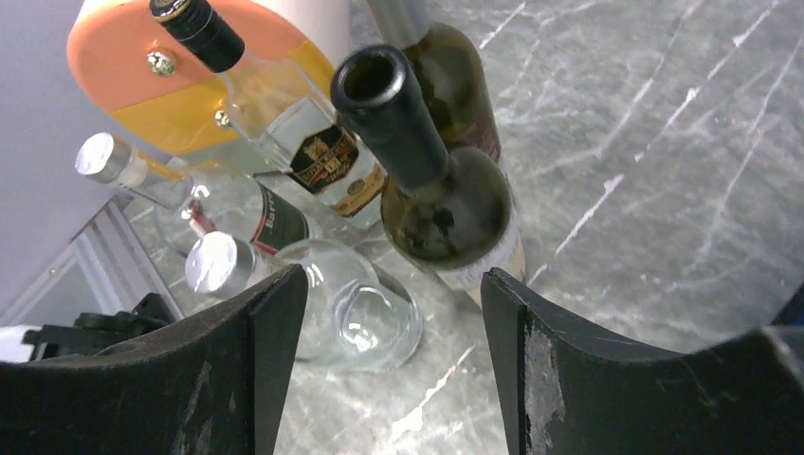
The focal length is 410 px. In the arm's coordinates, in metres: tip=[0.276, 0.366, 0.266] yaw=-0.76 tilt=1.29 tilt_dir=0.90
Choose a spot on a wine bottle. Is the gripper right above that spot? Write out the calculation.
Wine bottle: pixel (445, 208)
Spot straight below the gripper: (489, 353)
Gap right in the image ≈ 0.010 m, ignoring height (the point only appears left of the landing spot because of the viewpoint)
Gap up in the image ≈ 0.046 m
Image right, in the arm's axes = (cos(yaw), sin(yaw)) = (cos(-0.76), sin(-0.76)) = (0.725, -0.689)
Image up, in the arm's axes = (-sin(yaw), cos(yaw)) = (0.689, 0.725)
Move = gap right × image right + gap up × image up = 0.010 × (0.725, -0.689) + 0.046 × (0.689, 0.725) = (0.039, 0.026) m
New position = tip + move = (0.276, 0.366) + (0.039, 0.026) = (0.315, 0.392) m
Distance to move = √(0.039² + 0.026²) = 0.047 m
Lined up (within 0.02 m)? 0.047 ≥ 0.02, so no
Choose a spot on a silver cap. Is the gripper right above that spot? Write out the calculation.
Silver cap: pixel (219, 265)
Spot straight below the gripper: (489, 353)
Gap right in the image ≈ -0.102 m
Gap up in the image ≈ 0.020 m
Image right, in the arm's axes = (cos(yaw), sin(yaw)) = (cos(-0.76), sin(-0.76)) = (0.725, -0.689)
Image up, in the arm's axes = (-sin(yaw), cos(yaw)) = (0.689, 0.725)
Move = gap right × image right + gap up × image up = -0.102 × (0.725, -0.689) + 0.020 × (0.689, 0.725) = (-0.060, 0.085) m
New position = tip + move = (0.276, 0.366) + (-0.060, 0.085) = (0.216, 0.451) m
Distance to move = √((-0.060)² + 0.085²) = 0.104 m
Lined up (within 0.02 m)? 0.104 ≥ 0.02, so no
